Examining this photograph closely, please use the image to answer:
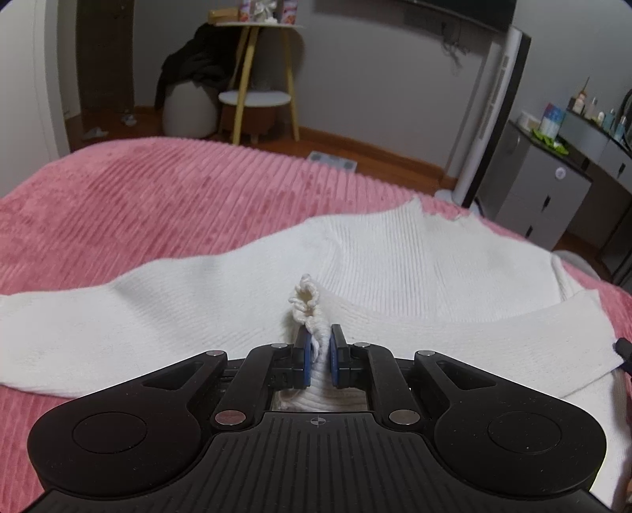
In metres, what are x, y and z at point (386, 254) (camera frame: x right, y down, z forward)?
(0.064, -0.006, 0.267)

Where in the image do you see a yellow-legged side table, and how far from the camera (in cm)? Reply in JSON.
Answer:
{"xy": [256, 79], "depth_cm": 143.2}

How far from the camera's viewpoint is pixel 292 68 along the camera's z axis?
4.602ft

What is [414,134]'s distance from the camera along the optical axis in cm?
149.2

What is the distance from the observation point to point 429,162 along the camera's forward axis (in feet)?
5.135

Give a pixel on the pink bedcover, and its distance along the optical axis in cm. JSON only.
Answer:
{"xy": [158, 197], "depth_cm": 28.6}

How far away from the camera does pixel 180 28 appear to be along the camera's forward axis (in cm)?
130.7

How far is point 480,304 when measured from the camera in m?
0.247

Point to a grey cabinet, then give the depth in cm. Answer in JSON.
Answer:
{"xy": [552, 186], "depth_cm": 95.7}

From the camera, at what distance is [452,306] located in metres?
0.242

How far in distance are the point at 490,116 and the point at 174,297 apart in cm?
139.0

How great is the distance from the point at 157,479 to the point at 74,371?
0.589 ft

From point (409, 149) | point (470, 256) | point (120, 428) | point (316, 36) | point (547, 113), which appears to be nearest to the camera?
point (120, 428)

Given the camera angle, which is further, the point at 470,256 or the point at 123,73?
the point at 123,73

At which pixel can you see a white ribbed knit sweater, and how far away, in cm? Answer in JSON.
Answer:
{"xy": [394, 261], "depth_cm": 26.3}

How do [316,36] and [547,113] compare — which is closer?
[547,113]

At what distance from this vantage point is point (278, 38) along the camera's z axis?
1262 mm

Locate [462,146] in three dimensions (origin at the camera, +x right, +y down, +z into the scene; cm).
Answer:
(79.5, -62.6, 138.8)

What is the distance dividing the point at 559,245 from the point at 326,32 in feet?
6.006

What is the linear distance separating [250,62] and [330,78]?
497 millimetres

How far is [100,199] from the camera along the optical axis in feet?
0.878
